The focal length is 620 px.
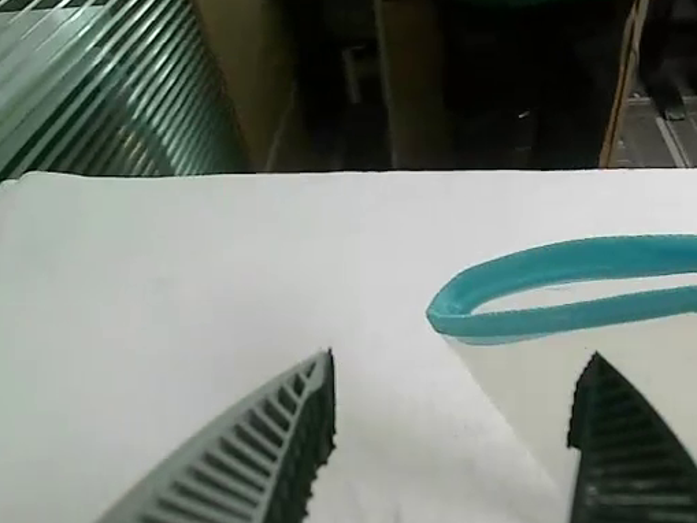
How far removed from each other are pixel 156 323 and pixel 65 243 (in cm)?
11.3

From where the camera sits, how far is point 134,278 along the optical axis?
18.41 inches

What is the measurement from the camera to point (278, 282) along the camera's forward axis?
0.46 m

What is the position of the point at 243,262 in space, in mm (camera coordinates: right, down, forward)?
(-80, 0, 472)

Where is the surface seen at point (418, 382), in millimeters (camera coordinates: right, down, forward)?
(45, 78, 404)

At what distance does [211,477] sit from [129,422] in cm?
33.6

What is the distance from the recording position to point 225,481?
0.09 meters

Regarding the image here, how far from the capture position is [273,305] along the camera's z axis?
0.45 metres

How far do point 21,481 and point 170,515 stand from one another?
13.85 inches

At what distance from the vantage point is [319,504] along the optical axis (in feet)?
1.19

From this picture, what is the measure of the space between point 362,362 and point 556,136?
0.63m

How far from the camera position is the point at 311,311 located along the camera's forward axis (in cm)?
44.2

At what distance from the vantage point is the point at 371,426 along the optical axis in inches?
15.29

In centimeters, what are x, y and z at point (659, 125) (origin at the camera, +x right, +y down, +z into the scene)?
(79.6, -34.9, 158.4)

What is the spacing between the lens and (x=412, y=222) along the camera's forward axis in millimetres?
483

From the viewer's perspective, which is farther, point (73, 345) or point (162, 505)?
point (73, 345)

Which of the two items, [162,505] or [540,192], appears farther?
[540,192]

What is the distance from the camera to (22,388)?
1.366 feet

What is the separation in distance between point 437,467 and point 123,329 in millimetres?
232

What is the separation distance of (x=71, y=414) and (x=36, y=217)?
7.42 inches
